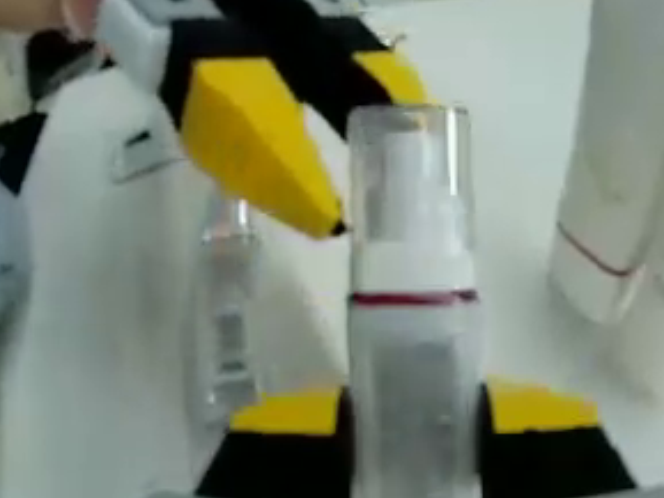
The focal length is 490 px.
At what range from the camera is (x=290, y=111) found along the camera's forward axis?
4.32 inches

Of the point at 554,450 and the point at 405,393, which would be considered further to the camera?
the point at 405,393

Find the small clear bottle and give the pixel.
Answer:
(226,315)

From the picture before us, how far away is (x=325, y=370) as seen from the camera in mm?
192

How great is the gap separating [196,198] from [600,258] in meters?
0.22

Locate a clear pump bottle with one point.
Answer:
(414, 361)

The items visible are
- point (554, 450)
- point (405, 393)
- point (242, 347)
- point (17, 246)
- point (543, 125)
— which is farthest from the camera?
point (543, 125)

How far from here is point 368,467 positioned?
4.02 inches

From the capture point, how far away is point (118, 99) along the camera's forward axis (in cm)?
40.0

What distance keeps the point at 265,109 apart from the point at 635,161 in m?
0.11

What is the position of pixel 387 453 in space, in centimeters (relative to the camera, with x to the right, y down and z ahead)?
(1.1, 4.7, 10.2)

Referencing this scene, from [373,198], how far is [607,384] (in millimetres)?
138

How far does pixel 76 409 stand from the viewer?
0.604 ft

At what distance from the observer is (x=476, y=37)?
17.10 inches

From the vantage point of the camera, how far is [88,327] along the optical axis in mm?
217

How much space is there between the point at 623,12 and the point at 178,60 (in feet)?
0.40

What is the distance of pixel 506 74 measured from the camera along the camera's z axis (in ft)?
1.24

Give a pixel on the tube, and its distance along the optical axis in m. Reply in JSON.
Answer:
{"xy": [658, 63], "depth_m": 0.098}

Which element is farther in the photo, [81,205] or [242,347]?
[81,205]

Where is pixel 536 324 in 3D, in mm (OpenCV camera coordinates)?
(87, 35, 194)
